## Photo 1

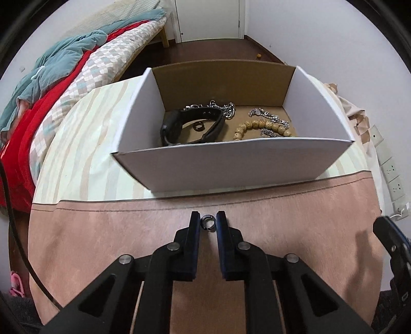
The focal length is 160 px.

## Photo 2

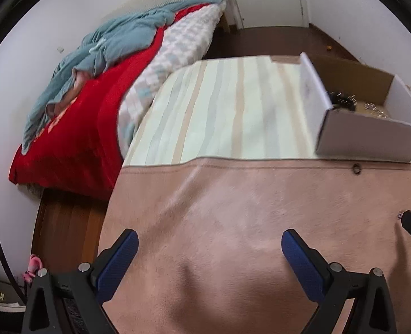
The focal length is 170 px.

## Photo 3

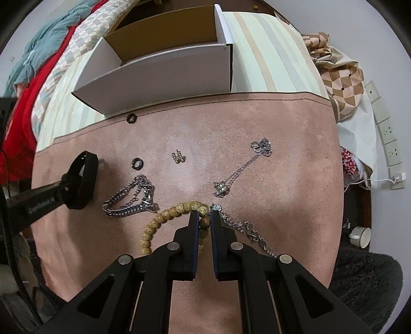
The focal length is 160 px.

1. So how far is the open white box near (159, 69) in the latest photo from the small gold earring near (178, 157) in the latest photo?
roughly 91 mm
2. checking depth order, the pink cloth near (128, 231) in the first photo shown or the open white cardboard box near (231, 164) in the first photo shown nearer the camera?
the open white cardboard box
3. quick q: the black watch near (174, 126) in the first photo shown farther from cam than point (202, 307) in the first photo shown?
yes
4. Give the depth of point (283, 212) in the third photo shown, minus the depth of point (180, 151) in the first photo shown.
51 mm
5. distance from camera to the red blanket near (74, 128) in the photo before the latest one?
roughly 318 mm
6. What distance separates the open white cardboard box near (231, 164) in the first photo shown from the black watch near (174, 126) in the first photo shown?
roughly 79 mm
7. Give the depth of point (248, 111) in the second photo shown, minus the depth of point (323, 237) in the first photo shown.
114 mm
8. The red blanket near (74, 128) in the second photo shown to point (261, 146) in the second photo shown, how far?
roughly 399 mm
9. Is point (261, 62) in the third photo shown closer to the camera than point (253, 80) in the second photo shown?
yes
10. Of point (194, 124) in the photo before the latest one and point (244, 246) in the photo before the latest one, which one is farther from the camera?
point (194, 124) in the photo before the latest one
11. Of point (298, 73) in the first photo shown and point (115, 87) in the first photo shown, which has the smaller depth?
point (298, 73) in the first photo shown
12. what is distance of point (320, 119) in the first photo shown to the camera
roughly 121 mm
